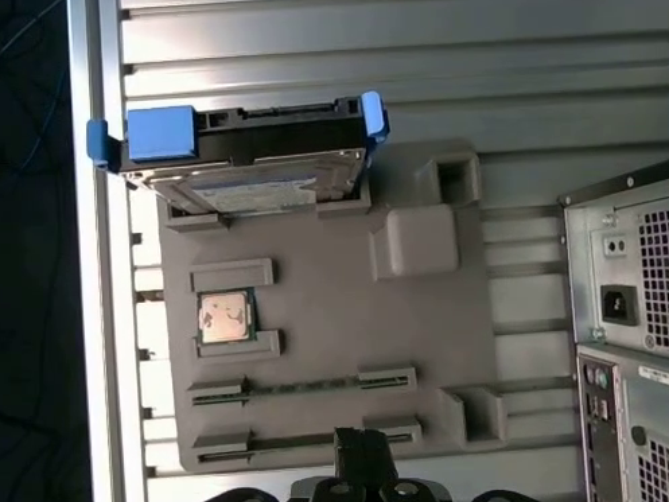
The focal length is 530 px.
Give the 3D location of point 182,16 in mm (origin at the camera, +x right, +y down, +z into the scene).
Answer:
(-107, -165, 371)

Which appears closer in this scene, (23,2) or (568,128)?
(568,128)

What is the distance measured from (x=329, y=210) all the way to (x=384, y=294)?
74 mm

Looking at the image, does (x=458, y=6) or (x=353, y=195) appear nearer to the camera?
(x=353, y=195)

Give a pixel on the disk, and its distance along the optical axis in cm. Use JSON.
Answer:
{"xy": [245, 162], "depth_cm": 21.3}

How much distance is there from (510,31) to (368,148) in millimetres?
228

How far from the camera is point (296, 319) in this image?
35.8cm

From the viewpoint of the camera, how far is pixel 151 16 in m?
0.371

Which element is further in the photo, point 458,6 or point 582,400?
point 458,6

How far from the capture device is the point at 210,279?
13.70 inches

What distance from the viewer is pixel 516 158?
0.376 m

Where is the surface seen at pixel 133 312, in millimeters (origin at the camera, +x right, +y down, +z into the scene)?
(-138, 43, 362)

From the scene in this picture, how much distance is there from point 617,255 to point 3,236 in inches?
48.44

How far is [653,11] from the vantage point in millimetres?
384

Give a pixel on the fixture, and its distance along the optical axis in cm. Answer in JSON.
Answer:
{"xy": [337, 311], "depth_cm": 35.9}

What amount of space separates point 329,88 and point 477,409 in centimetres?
23.9

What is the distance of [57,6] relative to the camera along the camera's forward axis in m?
1.196

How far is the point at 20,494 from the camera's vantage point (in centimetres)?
114.4

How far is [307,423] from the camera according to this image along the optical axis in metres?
0.355

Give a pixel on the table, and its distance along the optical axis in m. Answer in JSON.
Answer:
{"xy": [431, 2], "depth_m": 0.378}
